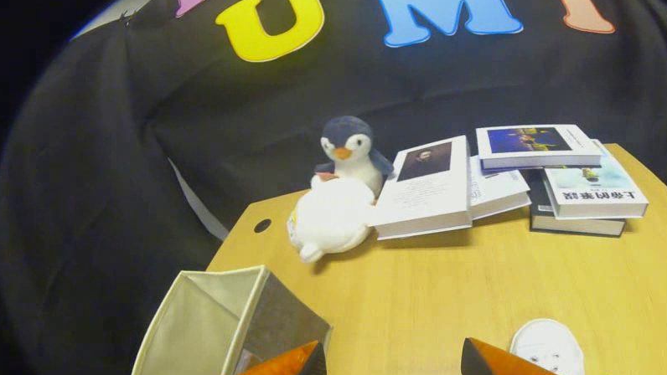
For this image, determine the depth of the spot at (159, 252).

About 79.0 cm

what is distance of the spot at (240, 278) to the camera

About 30.9 cm

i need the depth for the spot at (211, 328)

About 36.3 cm

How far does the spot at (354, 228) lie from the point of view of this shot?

About 44.6 cm

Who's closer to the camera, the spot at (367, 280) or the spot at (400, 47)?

The spot at (367, 280)

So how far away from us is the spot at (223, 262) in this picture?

About 65.1 cm

